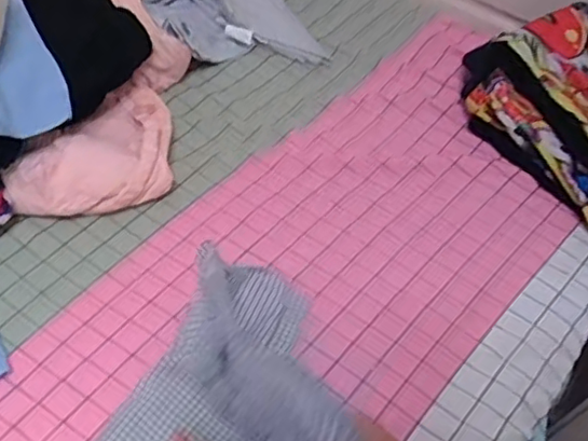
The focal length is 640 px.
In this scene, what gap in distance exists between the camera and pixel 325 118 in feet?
2.932

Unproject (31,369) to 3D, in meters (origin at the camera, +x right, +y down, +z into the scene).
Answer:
(-0.262, 0.149, 0.619)

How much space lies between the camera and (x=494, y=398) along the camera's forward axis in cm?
66.2

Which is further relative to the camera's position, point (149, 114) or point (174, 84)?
point (174, 84)

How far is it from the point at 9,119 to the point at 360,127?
1.472 feet

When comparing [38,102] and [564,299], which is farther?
[564,299]

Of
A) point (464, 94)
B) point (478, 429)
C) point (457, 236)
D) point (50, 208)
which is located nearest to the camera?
point (478, 429)

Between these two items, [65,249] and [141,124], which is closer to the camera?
[65,249]

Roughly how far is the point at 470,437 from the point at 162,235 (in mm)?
388

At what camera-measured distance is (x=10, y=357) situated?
62.4 cm

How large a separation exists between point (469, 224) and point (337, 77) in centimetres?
30.5

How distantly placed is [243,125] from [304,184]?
13.5 centimetres

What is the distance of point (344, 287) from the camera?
716 millimetres

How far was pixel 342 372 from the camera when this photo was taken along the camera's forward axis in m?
0.652

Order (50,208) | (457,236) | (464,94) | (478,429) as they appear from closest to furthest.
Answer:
(478,429) < (50,208) < (457,236) < (464,94)

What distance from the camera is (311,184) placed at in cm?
80.4

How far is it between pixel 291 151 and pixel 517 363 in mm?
362

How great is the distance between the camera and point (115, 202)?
2.384ft

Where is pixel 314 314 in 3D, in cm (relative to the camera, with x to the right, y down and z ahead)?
(2.1, 10.0, 69.1)

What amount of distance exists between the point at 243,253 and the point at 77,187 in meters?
0.204

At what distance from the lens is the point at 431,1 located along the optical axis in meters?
1.115

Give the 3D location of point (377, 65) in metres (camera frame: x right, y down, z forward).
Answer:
(0.120, -0.229, 0.972)

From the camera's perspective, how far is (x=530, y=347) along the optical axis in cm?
70.4
